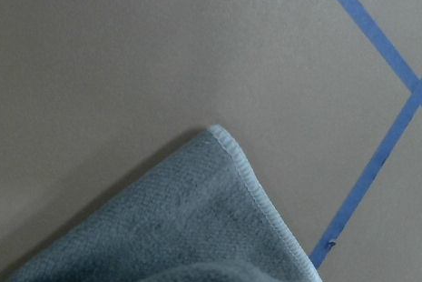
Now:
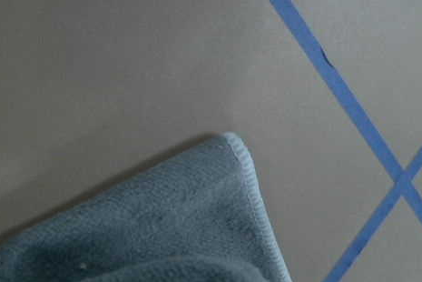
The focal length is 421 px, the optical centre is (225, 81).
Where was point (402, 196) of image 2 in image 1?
[420, 107]
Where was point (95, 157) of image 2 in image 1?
[106, 78]
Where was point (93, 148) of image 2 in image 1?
[102, 69]
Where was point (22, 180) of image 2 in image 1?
[35, 104]
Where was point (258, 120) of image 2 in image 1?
[267, 34]
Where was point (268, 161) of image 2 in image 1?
[281, 75]
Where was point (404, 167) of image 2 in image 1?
[420, 77]
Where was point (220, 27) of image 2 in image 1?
out of view
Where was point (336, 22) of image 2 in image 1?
out of view
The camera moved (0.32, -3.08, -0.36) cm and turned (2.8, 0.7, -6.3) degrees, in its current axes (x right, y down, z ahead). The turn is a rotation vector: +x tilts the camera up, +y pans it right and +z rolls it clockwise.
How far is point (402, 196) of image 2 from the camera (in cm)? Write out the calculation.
Match in image 1: (420, 107)
Lens distortion: small
Without the rotation = (420, 107) rotated by (-2.8, -0.7, 6.3) degrees = (410, 148)
Parallax in y = 148 − 196 = -48 px
Pixels from centre = 148 − 81 = 67 px
Depth = (focal length × move down − pixels from centre × move ahead) ÷ parallax = (421 × (-3.08) − 67 × (-0.36)) ÷ (-48) = (-1296.68 − (-24.12)) ÷ (-48) = -1272.56 ÷ (-48) = 26.5 cm
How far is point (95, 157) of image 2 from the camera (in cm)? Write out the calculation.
Match in image 1: (106, 78)
Lens distortion: small
Without the rotation = (106, 78) rotated by (-2.8, -0.7, 6.3) degrees = (100, 85)
Parallax in y = 85 − 157 = -72 px
Pixels from centre = 85 − 81 = 4 px
Depth = (focal length × move down − pixels from centre × move ahead) ÷ parallax = (421 × (-3.08) − 4 × (-0.36)) ÷ (-72) = (-1296.68 − (-1.44)) ÷ (-72) = -1295.24 ÷ (-72) = 18.0 cm
